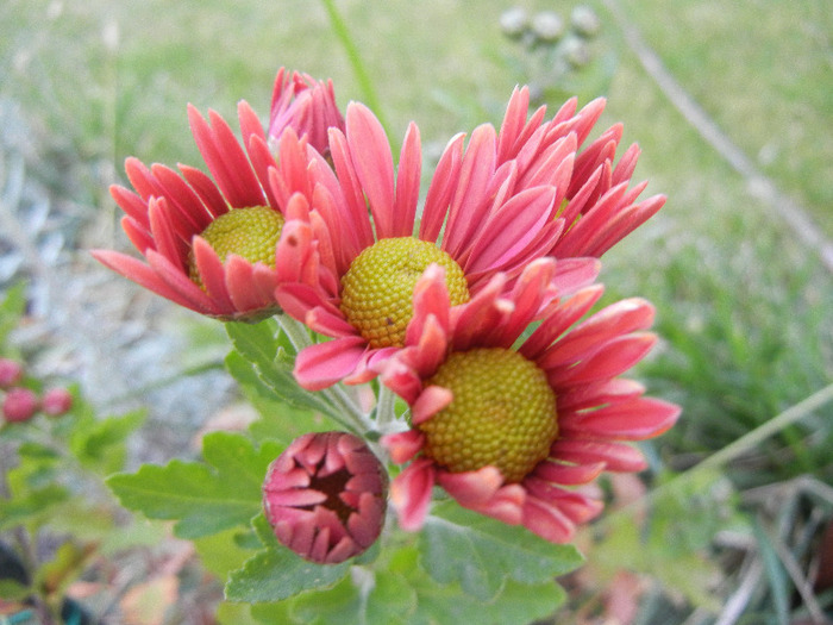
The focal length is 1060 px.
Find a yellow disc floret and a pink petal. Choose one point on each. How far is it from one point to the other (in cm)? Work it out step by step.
Yellow disc floret: at (492, 413), depth ≈ 11.3 cm
Pink petal: at (373, 166), depth ≈ 12.5 cm
Gap across the image ≈ 3.1 cm
Depth gap = 12.5 − 11.3 = 1.2 cm
Distance = √(gap across the image² + depth gap²) = √(3.1² + 1.2²) = 3.3 cm
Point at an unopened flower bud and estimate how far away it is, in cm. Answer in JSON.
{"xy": [326, 497], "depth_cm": 11.3}
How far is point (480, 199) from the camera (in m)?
0.125
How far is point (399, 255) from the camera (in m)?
0.123
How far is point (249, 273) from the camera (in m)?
0.109
